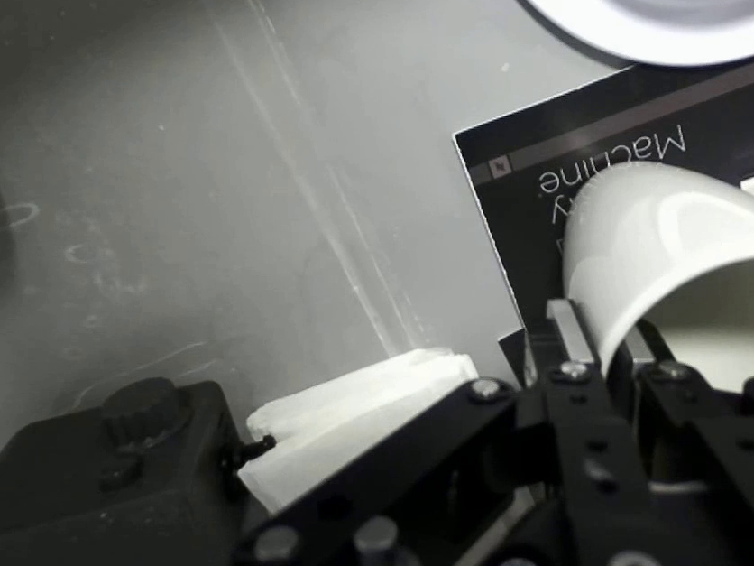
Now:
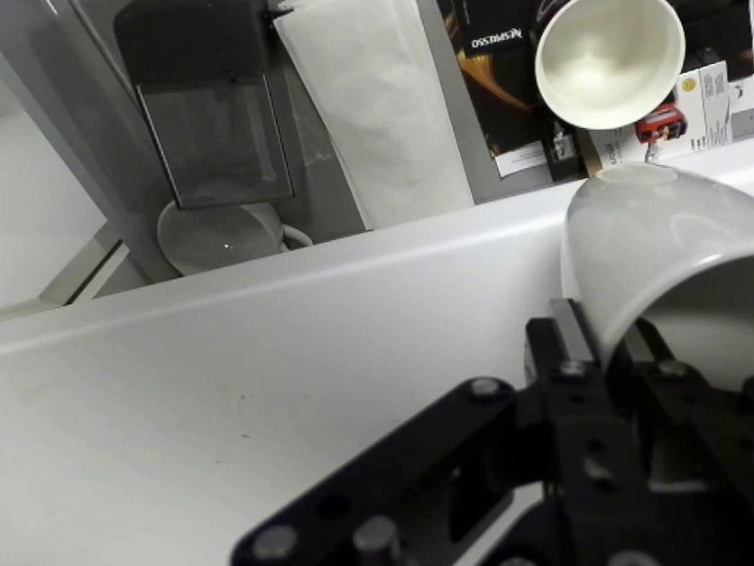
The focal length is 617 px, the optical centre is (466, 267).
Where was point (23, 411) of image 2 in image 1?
out of view
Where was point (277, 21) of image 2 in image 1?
[244, 472]
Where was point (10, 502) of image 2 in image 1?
out of view
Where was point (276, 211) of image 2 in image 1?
out of view
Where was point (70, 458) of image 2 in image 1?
out of view
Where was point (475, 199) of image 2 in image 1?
out of view
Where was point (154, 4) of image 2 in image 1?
out of view
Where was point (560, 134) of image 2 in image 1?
hidden
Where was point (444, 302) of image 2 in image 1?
out of view
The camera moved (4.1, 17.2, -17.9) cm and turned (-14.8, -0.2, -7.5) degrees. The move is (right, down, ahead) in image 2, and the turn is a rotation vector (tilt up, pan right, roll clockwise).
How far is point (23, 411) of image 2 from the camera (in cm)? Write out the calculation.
Same point in image 1: out of view, so can't triangulate
Estimated depth ≈ 41.6 cm
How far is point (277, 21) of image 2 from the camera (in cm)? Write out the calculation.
Same point in image 1: (244, 472)
Lens distortion: small
Without the rotation = (244, 472) rotated by (14.8, 0.2, 7.5) degrees = (242, 277)
Parallax in y = 277 - 21 = 256 px
Pixels from centre = 277 - 267 = 10 px
Depth = (focal length × move down - pixels from centre × move ahead) / parallax = (617 × 17.2 - 10 × (-17.9)) / 256 = (10612.4 - (-179)) / 256 = 10791.4 / 256 = 42.2 cm
